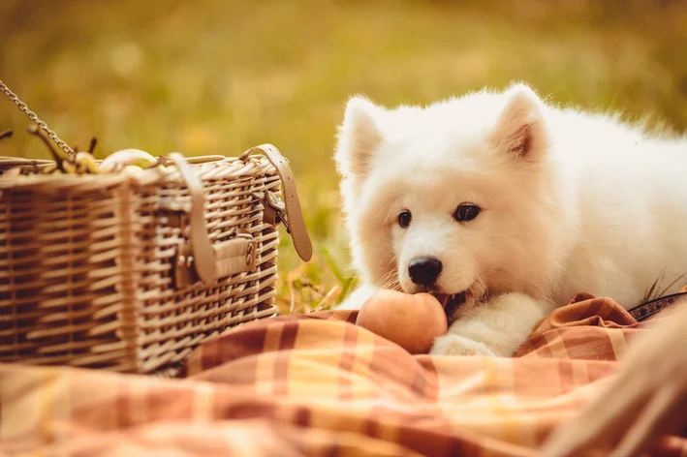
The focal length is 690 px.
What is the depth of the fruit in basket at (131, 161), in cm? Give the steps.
Opposite edges: (99, 165), (157, 159)
Actual size ≈ 19.3 cm
Size in the image = √((157 - 99)² + (165 - 159)²) = 58 px
Depth = focal length · actual size / size in the image = 690 · 19.3 / 58 = 229.6 cm
